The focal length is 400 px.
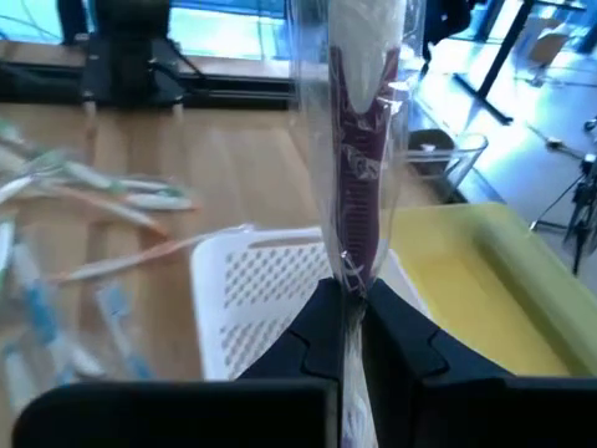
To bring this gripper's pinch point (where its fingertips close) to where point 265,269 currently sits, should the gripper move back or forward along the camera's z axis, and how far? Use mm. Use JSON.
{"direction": "forward", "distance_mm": 210}

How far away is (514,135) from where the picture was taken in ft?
8.867

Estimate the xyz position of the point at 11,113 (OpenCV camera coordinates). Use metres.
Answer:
(-0.336, -0.129, 0.487)

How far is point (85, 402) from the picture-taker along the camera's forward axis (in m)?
0.035

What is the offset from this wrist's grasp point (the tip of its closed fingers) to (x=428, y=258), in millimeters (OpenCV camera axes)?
(124, 18, 321)

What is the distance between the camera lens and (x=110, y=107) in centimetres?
53.2

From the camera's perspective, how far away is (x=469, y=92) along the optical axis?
3117 millimetres

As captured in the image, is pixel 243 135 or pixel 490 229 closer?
pixel 490 229

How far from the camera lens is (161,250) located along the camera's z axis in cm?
37.4

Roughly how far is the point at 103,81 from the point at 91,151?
0.115m

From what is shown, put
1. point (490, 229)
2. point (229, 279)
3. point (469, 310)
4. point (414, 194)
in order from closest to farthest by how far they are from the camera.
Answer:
point (229, 279) < point (469, 310) < point (490, 229) < point (414, 194)

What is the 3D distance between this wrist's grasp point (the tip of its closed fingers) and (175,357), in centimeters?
23.8

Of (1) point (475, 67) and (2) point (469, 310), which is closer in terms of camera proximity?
(2) point (469, 310)

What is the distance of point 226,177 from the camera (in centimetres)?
47.3

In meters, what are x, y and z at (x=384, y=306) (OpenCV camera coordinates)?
(0.018, 0.017, 0.084)

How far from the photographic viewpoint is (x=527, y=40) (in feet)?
12.337

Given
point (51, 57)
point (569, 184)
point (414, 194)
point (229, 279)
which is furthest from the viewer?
point (569, 184)

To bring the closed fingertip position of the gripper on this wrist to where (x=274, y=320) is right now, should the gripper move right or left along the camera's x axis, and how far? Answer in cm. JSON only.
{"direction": "left", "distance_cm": 3.6}

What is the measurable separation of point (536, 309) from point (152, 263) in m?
0.373

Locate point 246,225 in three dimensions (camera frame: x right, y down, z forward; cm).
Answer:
(-5.2, 0.2, 42.0)

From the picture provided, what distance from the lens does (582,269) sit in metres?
1.805

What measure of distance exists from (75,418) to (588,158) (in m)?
2.029

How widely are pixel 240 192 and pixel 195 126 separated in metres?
0.142

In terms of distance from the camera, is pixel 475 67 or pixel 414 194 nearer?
pixel 414 194

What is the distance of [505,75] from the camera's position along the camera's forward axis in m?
3.471

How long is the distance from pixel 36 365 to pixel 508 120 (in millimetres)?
3209

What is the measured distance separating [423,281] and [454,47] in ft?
12.944
